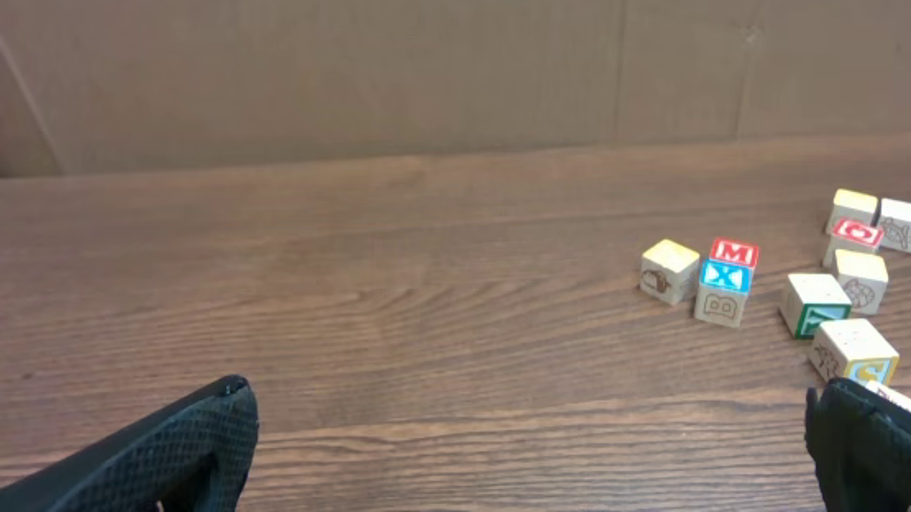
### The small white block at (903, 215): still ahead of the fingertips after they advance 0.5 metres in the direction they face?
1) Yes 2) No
2

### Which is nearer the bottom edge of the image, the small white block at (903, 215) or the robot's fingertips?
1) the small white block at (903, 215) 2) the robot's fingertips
2

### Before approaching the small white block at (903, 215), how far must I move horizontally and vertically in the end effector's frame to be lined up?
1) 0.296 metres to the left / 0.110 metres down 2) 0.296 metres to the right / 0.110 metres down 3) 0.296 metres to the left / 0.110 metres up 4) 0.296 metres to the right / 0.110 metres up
2

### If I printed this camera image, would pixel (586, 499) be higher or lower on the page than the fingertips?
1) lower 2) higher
1

